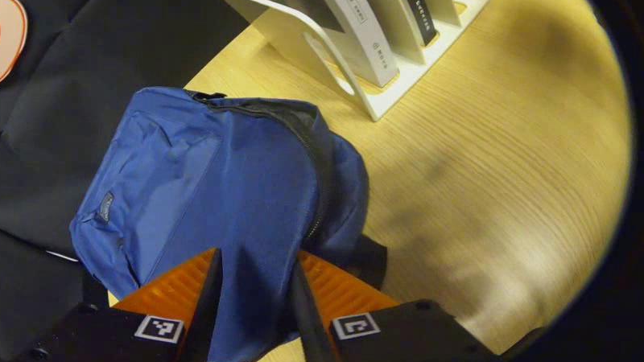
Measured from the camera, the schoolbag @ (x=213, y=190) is 24.3 centimeters away.
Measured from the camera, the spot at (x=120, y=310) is 6.1 centimeters away.
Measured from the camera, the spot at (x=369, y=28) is 19.9 centimeters away.
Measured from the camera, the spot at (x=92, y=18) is 23.9 centimeters away.
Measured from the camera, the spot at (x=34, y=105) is 26.8 centimeters away.
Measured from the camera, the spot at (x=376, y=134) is 25.0 centimeters away.
